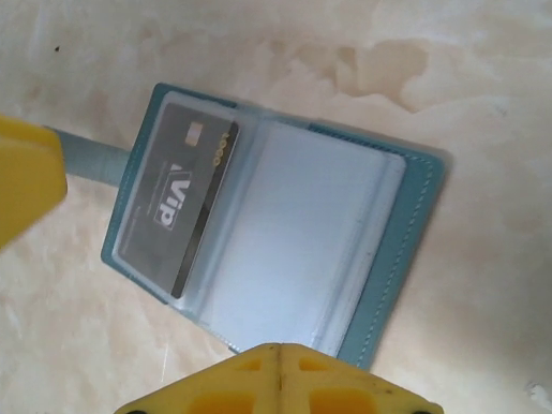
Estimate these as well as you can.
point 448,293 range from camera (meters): 0.146
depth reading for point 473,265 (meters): 0.143
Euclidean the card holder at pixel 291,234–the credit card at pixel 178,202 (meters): 0.063
